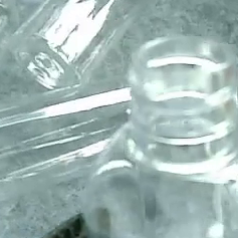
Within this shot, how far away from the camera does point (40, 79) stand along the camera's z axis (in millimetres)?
245

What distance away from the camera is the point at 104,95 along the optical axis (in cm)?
24.6

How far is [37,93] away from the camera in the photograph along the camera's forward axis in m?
0.242

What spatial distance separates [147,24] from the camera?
10.69 inches

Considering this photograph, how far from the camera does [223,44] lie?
273mm

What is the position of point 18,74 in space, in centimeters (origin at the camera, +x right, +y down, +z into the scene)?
(-5.3, -2.3, 24.5)

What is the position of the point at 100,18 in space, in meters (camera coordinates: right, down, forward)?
(-0.010, -0.059, 0.269)

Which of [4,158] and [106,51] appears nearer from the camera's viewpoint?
[4,158]

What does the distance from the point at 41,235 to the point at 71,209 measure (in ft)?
0.059

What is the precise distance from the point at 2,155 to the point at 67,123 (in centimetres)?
3.6

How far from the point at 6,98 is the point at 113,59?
0.204ft

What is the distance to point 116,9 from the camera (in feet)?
0.897

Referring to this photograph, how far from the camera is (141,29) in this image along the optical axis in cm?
26.9

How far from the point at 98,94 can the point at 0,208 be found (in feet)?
0.256

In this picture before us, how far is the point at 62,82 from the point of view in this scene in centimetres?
24.6

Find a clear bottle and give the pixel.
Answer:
[185,183]
